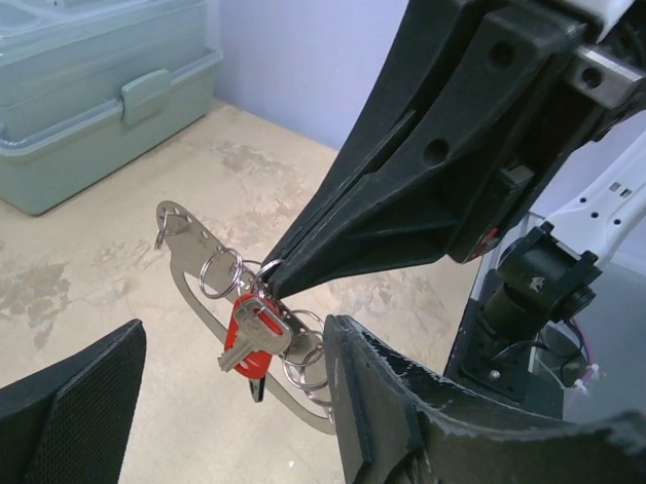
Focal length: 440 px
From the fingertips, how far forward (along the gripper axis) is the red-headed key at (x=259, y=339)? Approx. 0.009 metres.
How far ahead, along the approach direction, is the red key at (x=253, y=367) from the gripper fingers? 0.005 metres ahead.
